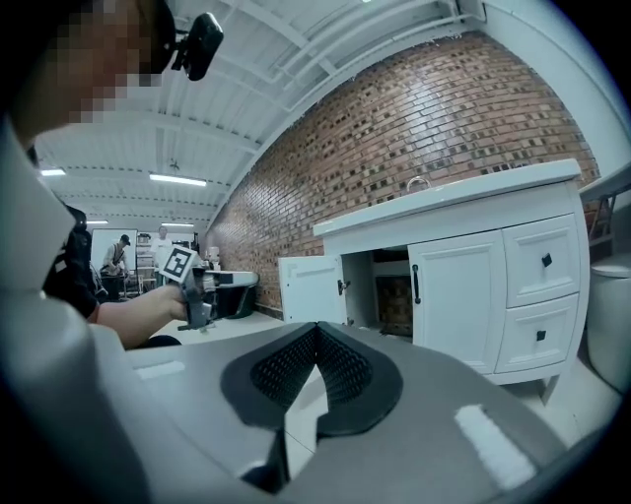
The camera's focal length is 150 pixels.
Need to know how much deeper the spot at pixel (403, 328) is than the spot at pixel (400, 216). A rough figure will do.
by 36 cm
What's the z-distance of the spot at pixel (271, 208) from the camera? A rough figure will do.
Close to 186 cm.
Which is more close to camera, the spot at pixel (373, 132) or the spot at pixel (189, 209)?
The spot at pixel (373, 132) is nearer.
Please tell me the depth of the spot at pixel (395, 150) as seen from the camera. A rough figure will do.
83 cm or so.
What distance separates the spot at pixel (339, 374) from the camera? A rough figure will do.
8 cm, roughly.
